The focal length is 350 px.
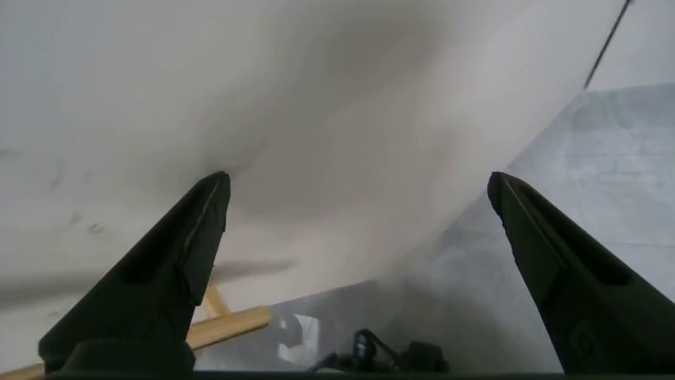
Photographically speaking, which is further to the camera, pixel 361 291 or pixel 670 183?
pixel 361 291

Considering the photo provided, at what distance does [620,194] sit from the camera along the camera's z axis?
55.3 centimetres

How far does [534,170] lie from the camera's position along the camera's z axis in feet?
2.018

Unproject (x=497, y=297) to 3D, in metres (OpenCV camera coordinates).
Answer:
(0.293, 0.195, 0.623)

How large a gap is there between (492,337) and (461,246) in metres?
0.170

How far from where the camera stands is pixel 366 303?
29.51 inches

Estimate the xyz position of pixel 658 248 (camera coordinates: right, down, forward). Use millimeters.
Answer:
(494, 90, 523)

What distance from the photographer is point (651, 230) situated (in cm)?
53.0

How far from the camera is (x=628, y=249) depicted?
0.541 m

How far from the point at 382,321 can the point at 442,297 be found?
14.2 cm

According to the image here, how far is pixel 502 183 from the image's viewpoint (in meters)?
0.127

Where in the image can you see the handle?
(228, 327)

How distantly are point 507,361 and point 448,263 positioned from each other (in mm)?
196

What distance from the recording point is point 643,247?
531 millimetres

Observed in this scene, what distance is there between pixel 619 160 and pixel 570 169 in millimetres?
69

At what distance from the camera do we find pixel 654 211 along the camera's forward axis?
0.530 metres
